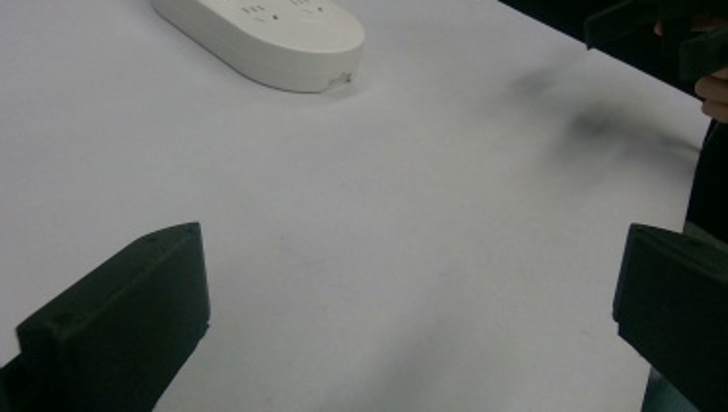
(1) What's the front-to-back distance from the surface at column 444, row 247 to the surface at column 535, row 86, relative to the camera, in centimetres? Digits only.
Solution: 17.4
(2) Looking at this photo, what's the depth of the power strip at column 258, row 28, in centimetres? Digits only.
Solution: 26.9
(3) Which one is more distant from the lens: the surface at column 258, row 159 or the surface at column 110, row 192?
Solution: surface at column 258, row 159
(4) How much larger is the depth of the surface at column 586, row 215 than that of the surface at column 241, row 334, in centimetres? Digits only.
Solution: 11.2
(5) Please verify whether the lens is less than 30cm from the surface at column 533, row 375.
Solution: yep
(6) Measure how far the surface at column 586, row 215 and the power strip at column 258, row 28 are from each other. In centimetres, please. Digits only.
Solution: 24.2
